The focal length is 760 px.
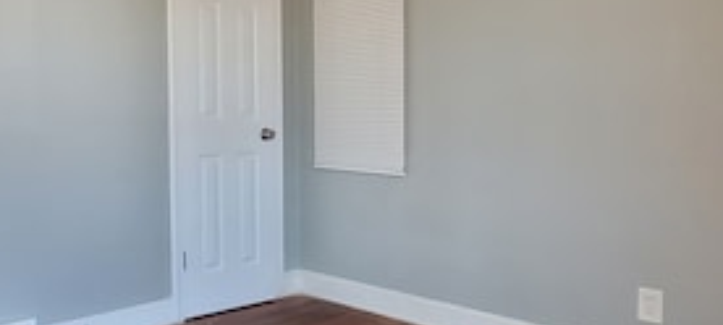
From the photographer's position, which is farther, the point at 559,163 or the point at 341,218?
the point at 341,218

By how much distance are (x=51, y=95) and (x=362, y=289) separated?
6.00 ft

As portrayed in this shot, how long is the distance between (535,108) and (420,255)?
860mm

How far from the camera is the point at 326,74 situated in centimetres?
393

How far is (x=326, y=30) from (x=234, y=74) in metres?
0.54

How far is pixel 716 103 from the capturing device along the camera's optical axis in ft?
9.47

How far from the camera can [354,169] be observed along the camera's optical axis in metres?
3.86

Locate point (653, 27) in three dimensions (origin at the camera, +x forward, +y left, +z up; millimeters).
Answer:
(2983, -983, 479)

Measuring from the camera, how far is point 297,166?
161 inches

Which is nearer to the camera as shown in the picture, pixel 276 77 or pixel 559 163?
pixel 559 163

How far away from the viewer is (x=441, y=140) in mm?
3545

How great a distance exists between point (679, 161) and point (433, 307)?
121 cm

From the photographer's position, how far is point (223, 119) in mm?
3667

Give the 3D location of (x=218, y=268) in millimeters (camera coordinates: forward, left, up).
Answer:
(3705, 714, -527)

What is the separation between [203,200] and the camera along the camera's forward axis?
361 centimetres

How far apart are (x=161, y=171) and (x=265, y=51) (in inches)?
34.8

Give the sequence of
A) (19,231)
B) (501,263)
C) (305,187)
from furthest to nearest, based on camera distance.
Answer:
(305,187), (501,263), (19,231)

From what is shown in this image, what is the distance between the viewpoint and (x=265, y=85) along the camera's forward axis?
3883 mm

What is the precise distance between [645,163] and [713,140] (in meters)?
0.23

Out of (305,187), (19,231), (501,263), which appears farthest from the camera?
(305,187)

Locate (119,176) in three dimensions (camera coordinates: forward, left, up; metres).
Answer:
(3.22, 1.07, -0.07)

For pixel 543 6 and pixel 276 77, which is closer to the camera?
pixel 543 6

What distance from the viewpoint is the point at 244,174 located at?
381cm
